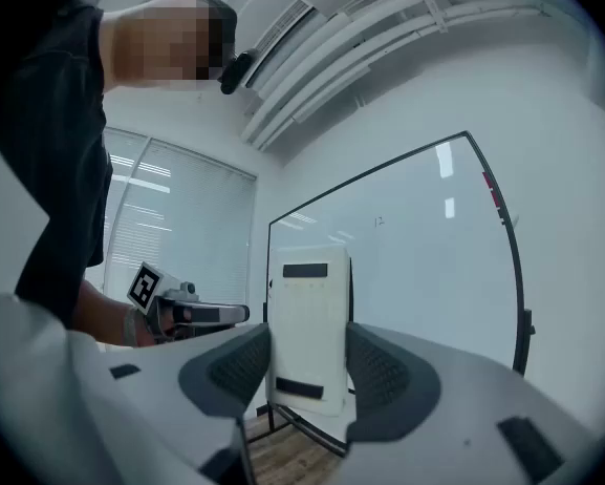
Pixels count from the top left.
foreground pick, the whiteboard seen at (420, 262) vs the white eraser seen at (310, 304): the white eraser
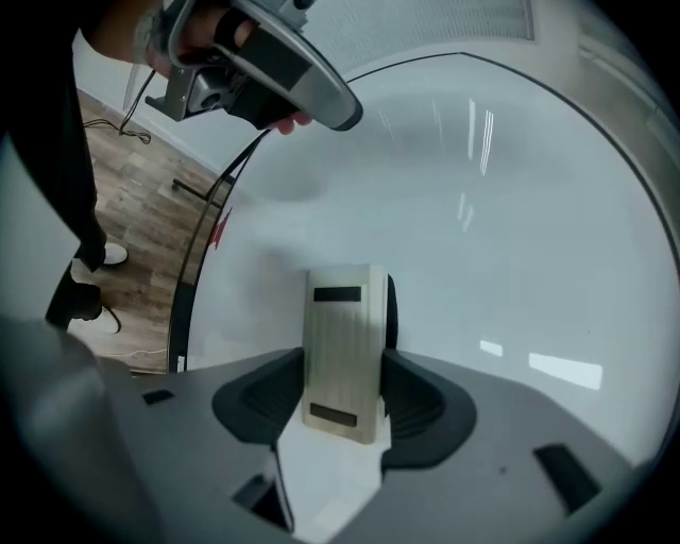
foreground pick, point (377, 237) vs point (313, 377): point (313, 377)
